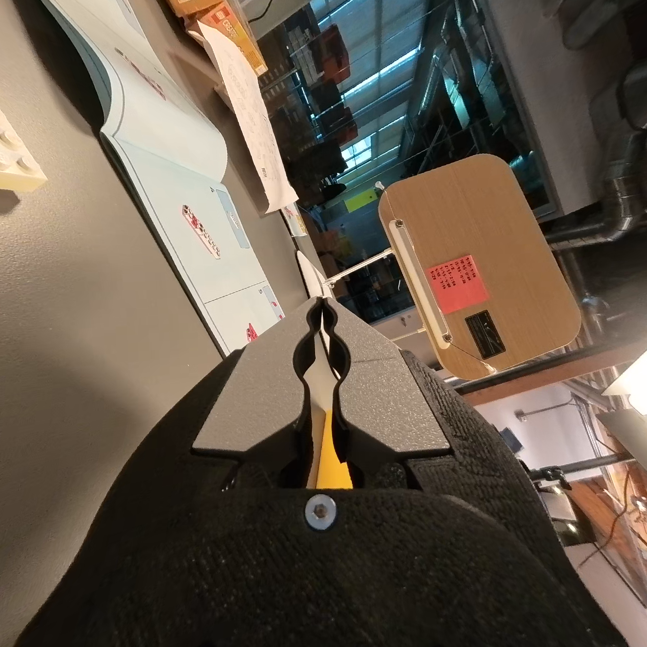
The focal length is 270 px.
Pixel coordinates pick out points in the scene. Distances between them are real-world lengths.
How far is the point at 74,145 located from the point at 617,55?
364.0cm

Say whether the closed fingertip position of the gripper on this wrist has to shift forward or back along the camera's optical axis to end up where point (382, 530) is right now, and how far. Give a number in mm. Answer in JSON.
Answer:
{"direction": "back", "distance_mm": 106}

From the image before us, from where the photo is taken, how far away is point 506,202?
446 mm

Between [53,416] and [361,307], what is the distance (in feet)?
14.651

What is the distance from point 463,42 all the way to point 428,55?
991mm

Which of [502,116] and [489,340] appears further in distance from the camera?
[502,116]

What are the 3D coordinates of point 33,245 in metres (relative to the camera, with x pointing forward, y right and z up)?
(0.096, -0.103, 0.028)

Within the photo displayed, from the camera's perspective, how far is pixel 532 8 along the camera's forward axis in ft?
6.973

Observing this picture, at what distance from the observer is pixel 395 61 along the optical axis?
4.355 m

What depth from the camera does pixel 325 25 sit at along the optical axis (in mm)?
3398

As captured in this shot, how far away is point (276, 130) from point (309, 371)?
14.667 feet

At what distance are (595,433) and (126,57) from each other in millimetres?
5695

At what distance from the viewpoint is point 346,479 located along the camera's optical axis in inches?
8.09

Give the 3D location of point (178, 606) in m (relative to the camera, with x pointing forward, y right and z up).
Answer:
(0.040, -0.021, -0.042)

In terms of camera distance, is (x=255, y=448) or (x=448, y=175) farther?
(x=448, y=175)

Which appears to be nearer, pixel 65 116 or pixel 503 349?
pixel 65 116

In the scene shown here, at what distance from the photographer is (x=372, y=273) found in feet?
14.921

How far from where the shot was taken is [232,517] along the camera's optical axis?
49 mm

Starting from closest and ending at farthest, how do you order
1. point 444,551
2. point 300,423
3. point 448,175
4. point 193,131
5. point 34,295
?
1. point 444,551
2. point 300,423
3. point 34,295
4. point 193,131
5. point 448,175

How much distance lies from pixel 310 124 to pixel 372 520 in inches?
192.59

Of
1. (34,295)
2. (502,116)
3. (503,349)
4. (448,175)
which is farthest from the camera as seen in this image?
(502,116)

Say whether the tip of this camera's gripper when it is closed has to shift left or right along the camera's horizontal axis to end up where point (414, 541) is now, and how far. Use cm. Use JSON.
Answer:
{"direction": "right", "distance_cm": 1.6}

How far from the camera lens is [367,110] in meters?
4.810

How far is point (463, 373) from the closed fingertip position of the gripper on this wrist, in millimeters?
349

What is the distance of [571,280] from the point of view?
2922 millimetres

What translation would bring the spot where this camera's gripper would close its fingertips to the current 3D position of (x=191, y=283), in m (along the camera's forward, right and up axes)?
(0.014, -0.081, 0.011)

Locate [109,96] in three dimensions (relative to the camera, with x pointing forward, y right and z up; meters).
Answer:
(0.138, -0.109, 0.115)
